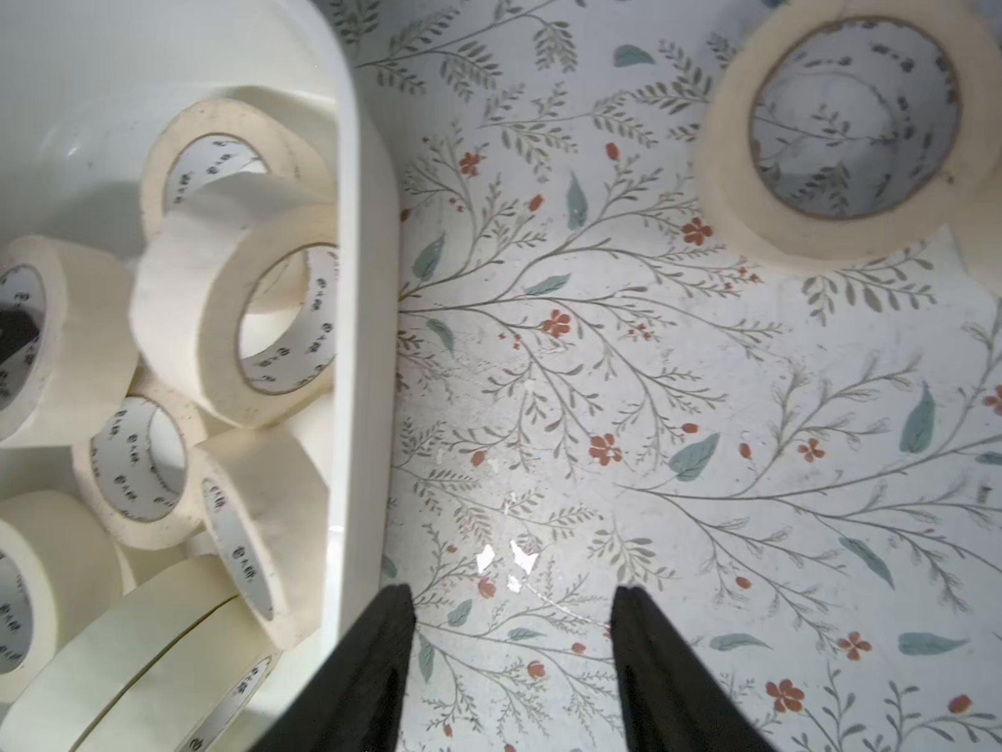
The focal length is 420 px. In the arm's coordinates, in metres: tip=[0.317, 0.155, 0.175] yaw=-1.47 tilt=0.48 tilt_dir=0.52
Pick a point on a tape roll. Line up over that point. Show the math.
Tape roll: pixel (52, 395)
Going straight down, the gripper lands at: (574, 449)
Gap right in the picture ≈ -0.281 m
Gap up in the picture ≈ 0.030 m
Picture right, in the arm's axes = (cos(yaw), sin(yaw)) = (cos(-1.47), sin(-1.47)) = (0.101, -0.995)
Picture up, in the arm's axes = (-sin(yaw), cos(yaw)) = (0.995, 0.101)
Move = gap right · picture right + gap up · picture up = -0.281 · (0.101, -0.995) + 0.030 · (0.995, 0.101) = (0.001, 0.283) m
Target = tip + move = (0.317, 0.155) + (0.001, 0.283) = (0.318, 0.438) m
Length of the move = √(0.001² + 0.283²) = 0.283 m
Lined up to begin with (within 0.02 m)? 0.283 ≥ 0.02, so no
